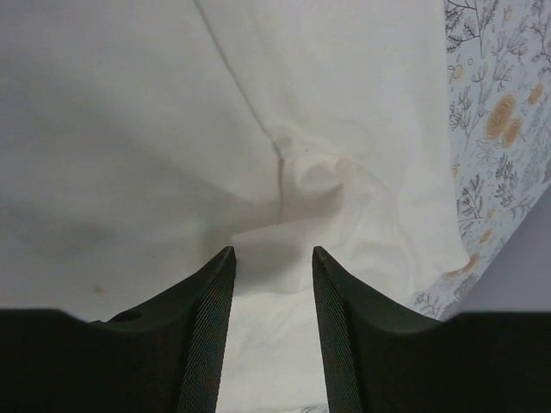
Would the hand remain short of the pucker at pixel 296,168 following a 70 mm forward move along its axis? no
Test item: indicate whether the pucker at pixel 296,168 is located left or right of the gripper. right
